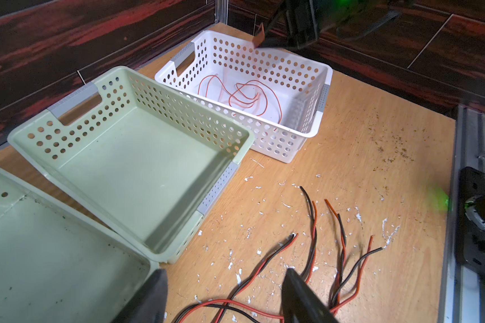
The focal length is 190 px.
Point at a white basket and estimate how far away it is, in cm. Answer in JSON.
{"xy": [297, 78], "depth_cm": 42.4}
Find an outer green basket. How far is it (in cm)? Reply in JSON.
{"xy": [145, 160], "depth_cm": 34.7}
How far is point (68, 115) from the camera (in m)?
0.323
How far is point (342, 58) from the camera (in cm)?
54.9
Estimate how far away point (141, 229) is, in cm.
28.3
